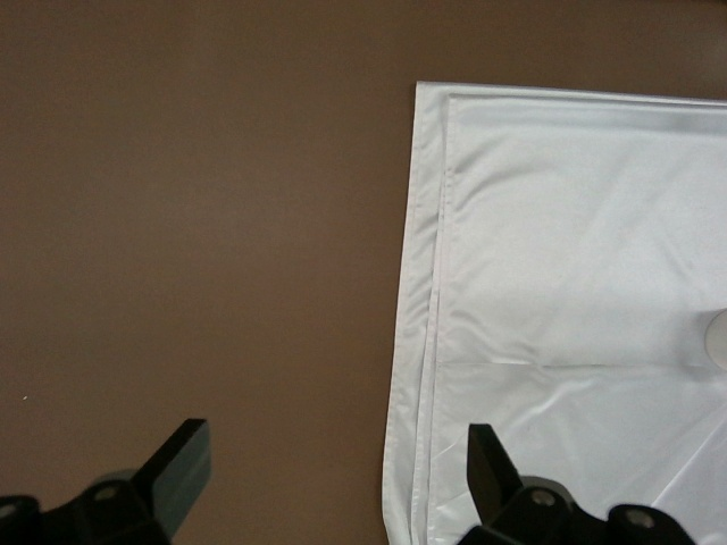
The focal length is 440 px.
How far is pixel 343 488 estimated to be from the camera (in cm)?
61.5

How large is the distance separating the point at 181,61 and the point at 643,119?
618 mm

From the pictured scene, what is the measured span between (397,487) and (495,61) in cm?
59.1

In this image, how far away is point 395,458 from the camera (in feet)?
1.995

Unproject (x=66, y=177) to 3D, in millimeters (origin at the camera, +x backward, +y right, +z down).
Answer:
(-595, -410, -136)

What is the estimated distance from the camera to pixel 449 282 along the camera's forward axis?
1.942 ft

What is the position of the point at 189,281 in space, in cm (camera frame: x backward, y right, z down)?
(-60.1, -24.4, 0.5)

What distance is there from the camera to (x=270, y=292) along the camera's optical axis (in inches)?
23.63

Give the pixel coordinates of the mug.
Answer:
(719,341)

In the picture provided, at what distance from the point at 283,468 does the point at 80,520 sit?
1.845 feet

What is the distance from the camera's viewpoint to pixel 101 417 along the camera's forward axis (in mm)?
613

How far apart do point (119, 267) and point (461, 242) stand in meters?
0.467

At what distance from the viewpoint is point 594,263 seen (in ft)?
1.926

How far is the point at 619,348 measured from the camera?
593 mm

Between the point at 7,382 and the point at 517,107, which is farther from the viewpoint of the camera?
the point at 7,382

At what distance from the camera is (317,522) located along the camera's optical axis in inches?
24.35
